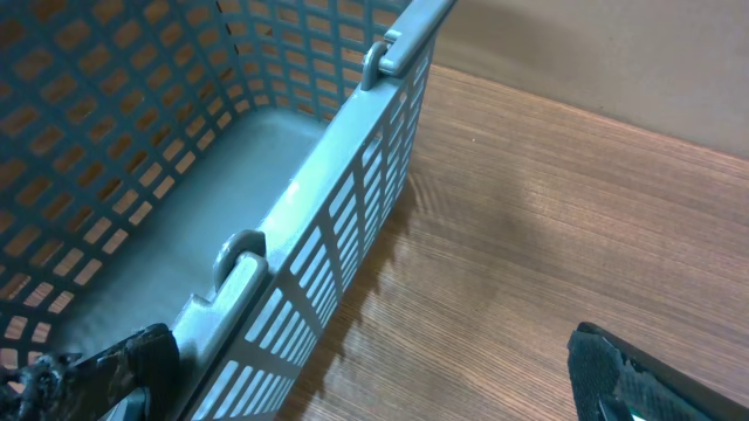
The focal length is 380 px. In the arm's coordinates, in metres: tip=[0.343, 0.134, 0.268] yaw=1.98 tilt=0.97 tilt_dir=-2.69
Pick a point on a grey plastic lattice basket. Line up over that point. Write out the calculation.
Grey plastic lattice basket: at (149, 82)
Spot straight below the gripper: (393, 401)
Error right in the picture ≈ -0.222 m
Error up in the picture ≈ 0.259 m
Picture right, in the arm's axes = (cos(yaw), sin(yaw)) = (cos(1.98), sin(1.98)) = (-0.398, 0.917)
Picture up, in the arm's axes = (-sin(yaw), cos(yaw)) = (-0.917, -0.398)
Move = error right × picture right + error up × picture up = -0.222 × (-0.398, 0.917) + 0.259 × (-0.917, -0.398) = (-0.149, -0.307) m
New position = tip + move = (0.343, 0.134) + (-0.149, -0.307) = (0.194, -0.173) m
Length of the move = √((-0.149)² + (-0.307)²) = 0.341 m
Lined up before moving (within 0.02 m)? 0.341 ≥ 0.02, so no
